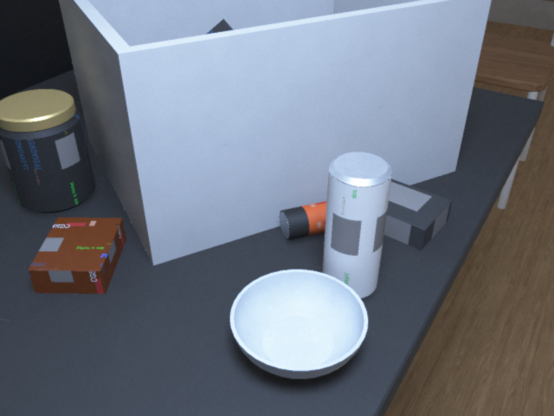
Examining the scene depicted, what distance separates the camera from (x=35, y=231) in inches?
24.22

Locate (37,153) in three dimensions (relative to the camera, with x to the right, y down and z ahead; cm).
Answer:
(-25.4, -5.7, 59.4)

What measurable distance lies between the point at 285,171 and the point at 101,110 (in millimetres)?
209

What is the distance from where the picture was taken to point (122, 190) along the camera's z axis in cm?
62.4

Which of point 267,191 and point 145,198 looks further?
point 267,191

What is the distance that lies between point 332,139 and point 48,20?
24.55 inches

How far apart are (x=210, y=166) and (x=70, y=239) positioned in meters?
0.159

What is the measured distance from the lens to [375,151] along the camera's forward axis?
63.3cm

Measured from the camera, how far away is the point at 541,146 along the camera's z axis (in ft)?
7.591

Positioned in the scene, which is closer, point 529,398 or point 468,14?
point 468,14

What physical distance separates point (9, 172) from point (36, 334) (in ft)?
0.704

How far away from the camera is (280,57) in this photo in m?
0.513

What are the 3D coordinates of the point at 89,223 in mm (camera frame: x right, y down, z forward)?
(-194, 16, 578)

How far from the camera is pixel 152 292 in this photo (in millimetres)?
537

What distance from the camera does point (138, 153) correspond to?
49.6 cm

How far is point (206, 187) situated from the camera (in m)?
0.550

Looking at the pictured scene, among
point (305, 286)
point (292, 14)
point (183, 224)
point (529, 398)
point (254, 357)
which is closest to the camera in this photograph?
point (254, 357)
